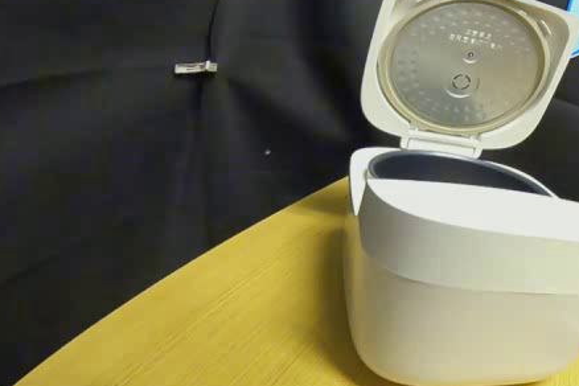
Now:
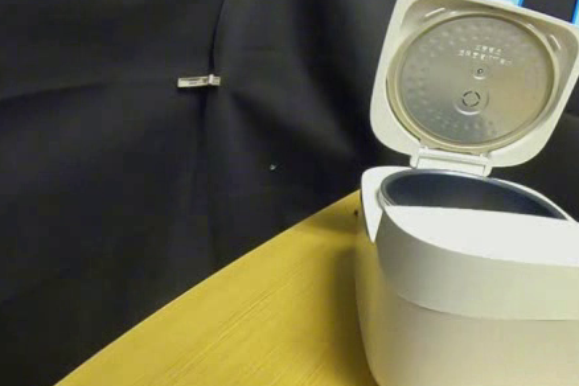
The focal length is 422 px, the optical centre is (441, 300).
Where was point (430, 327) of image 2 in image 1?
[413, 299]
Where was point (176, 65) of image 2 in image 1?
[174, 52]
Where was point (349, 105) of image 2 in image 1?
[343, 90]
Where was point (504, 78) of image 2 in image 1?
[494, 62]
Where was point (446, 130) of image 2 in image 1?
[436, 112]
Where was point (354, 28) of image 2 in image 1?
[350, 16]
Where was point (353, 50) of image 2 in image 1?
[348, 37]
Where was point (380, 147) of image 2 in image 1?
[371, 129]
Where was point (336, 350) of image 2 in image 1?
[322, 328]
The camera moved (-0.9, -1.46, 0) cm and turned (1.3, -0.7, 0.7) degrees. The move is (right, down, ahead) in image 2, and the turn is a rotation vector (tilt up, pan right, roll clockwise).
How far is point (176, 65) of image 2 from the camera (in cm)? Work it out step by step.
Match in image 1: (174, 52)
Lens distortion: too large to triangulate
Estimated depth ≈ 58.2 cm
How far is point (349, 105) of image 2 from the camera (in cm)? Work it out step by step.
Match in image 1: (343, 90)
Lens distortion: too large to triangulate
Estimated depth ≈ 73.4 cm
